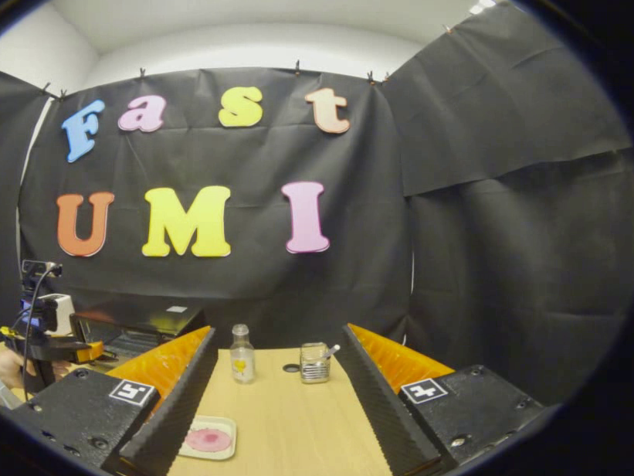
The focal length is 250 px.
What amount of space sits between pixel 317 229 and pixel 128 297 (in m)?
0.813

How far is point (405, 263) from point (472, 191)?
1.475 feet

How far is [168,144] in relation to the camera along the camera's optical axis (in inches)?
32.64

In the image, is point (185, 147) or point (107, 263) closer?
point (107, 263)

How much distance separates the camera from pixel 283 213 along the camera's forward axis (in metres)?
0.935

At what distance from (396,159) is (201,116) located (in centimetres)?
88.7

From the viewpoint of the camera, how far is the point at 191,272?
33.14 inches

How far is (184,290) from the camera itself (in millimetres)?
827

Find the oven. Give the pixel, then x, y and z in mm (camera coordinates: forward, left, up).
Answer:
[138,328], at (429, 401, -249)

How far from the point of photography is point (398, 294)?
3.157 feet

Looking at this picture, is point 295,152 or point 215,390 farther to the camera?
point 295,152

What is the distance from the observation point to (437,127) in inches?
29.56

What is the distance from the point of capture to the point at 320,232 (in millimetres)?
956

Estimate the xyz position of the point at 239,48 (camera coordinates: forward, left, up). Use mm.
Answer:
(963, 373, 1242)

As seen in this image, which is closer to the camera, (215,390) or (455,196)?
(215,390)

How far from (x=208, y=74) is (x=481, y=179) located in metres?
1.264

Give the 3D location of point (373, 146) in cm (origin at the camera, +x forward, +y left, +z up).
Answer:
(102.1, -26.5, 45.4)

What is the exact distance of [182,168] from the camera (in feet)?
2.796

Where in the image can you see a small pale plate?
(227,423)
